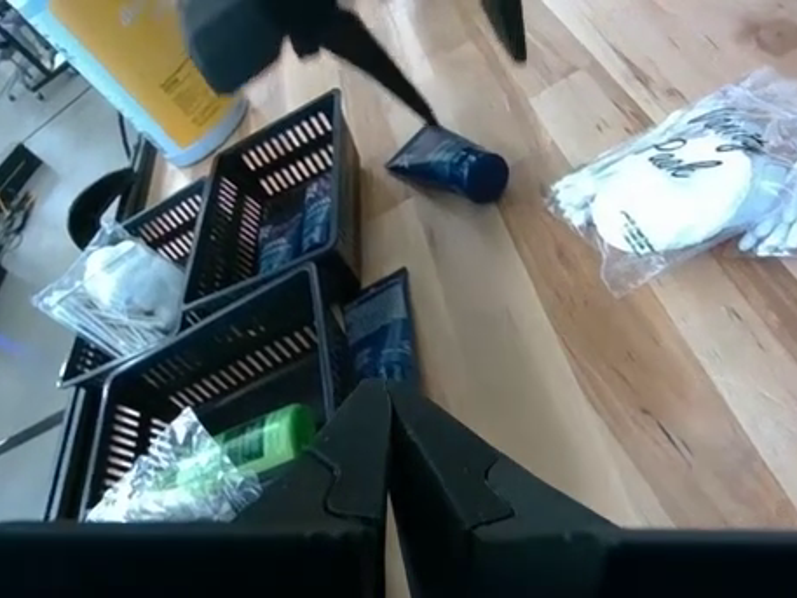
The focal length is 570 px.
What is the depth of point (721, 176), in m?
0.222
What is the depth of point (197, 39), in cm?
23.1
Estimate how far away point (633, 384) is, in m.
0.228
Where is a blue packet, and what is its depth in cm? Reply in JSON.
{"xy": [442, 159], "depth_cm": 33.0}
